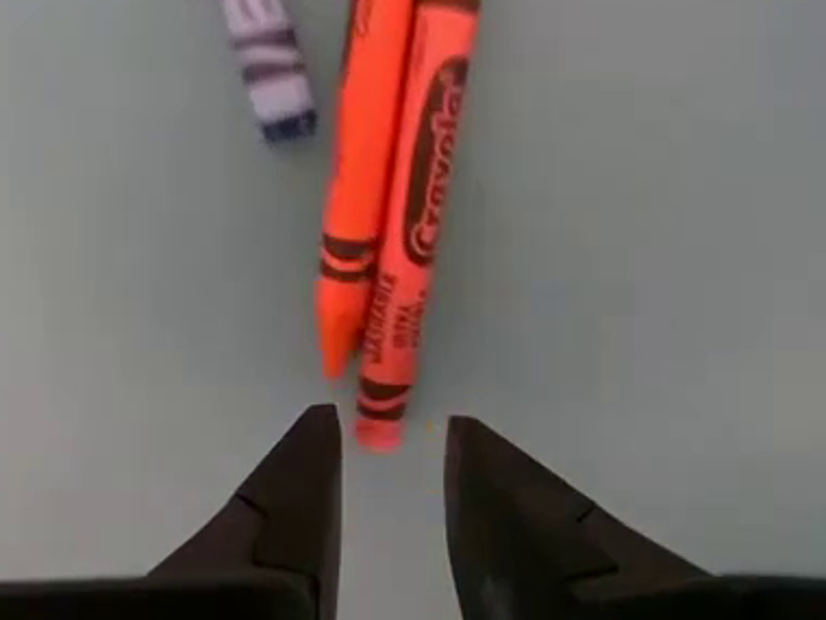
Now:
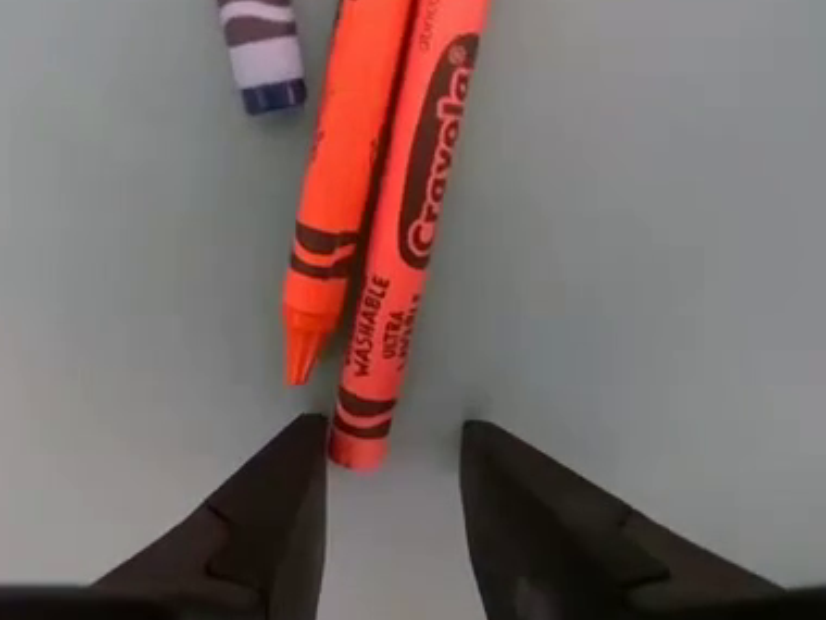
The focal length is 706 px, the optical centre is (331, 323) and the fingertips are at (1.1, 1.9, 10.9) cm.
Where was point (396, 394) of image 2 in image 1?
[408, 380]
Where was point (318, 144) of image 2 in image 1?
[339, 166]
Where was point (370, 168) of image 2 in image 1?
[382, 183]
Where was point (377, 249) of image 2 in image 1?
[386, 250]
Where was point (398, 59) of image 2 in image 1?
[400, 86]
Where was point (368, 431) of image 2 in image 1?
[384, 414]
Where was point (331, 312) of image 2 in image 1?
[359, 311]
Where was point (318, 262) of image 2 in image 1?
[347, 267]
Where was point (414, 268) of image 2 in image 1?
[418, 266]
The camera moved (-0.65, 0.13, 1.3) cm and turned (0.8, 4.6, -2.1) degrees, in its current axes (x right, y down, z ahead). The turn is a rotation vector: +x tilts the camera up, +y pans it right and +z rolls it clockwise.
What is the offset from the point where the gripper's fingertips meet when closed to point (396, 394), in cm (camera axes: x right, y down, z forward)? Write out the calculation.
Match in image 1: (408, 380)
Lens distortion: small
Without the rotation = (408, 380) rotated by (-0.8, -4.6, 2.1) degrees = (349, 391)
Disparity in x = 349 - 396 = -47 px
Pixels from centre = 349 - 331 = 18 px
Depth = (focal length · move right - pixels from centre · move ahead) / disparity = (706 · (-0.65) - 18 · 1.3) / (-47) = (-458.9 - 23.4) / (-47) = -482.3 / (-47) = 10.3 cm
Right of the camera = (x - centre x) · depth / focal length = (396 - 331) · 10.3 / 706 = 0.9 cm
Down from the camera = (y - centre y) · depth / focal length = (394 - 323) · 10.3 / 706 = 1.0 cm
Offset = (right, down, depth) - fingertips = (0.9, 1.0, 10.3) - (1.1, 1.9, 10.9) = (-0.2, -0.9, -0.6) cm
If I closed now, would that point be between the fingertips? yes
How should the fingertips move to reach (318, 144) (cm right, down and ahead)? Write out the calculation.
Match in image 1: (339, 166)
Lens distortion: small
Without the rotation = (339, 166) rotated by (-0.8, -4.6, 2.1) degrees = (288, 175)
Disparity in y = 175 - 144 = 31 px
Pixels from centre = 175 - 323 = -148 px
Depth = (focal length · move down - pixels from centre · move ahead) / disparity = (706 · 0.13 - (-148) · 1.3) / 31 = (91.78 - (-192.4)) / 31 = 284.18 / 31 = 9.2 cm
Right of the camera = (x - centre x) · depth / focal length = (318 - 331) · 9.2 / 706 = -0.2 cm
Down from the camera = (y - centre y) · depth / focal length = (144 - 323) · 9.2 / 706 = -2.3 cm
Offset = (right, down, depth) - fingertips = (-0.2, -2.3, 9.2) - (1.1, 1.9, 10.9) = (-1.3, -4.2, -1.7) cm
If I closed now, would that point be between the fingertips? no
